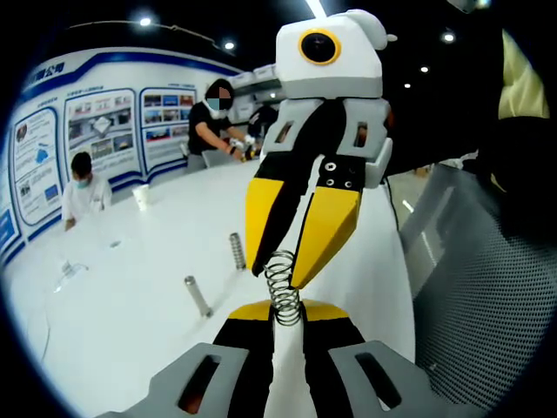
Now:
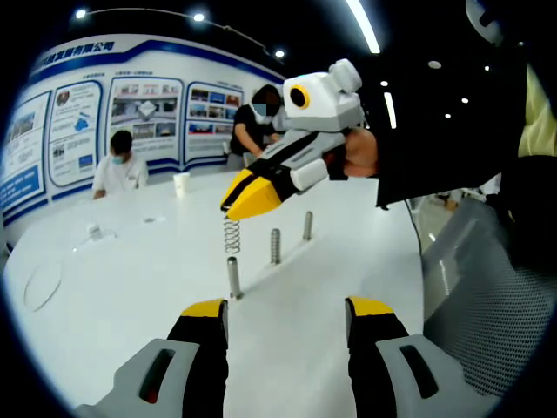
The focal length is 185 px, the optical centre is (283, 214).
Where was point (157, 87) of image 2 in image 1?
[109, 101]
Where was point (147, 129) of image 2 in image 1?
[105, 145]
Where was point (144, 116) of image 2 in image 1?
[100, 133]
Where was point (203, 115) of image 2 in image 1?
[158, 120]
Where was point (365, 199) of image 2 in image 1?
hidden
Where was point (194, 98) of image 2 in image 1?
[147, 105]
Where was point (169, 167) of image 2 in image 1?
[131, 180]
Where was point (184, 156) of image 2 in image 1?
[146, 165]
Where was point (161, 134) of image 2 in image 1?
[119, 148]
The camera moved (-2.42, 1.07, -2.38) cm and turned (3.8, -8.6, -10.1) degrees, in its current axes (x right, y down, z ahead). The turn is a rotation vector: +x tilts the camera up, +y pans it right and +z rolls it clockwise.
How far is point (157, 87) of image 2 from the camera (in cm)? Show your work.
Match in image 1: (109, 101)
Lens distortion: too large to triangulate
Depth ≈ 137.0 cm
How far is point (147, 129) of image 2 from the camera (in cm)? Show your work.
Match in image 1: (105, 145)
Lens distortion: too large to triangulate
Depth ≈ 150.4 cm
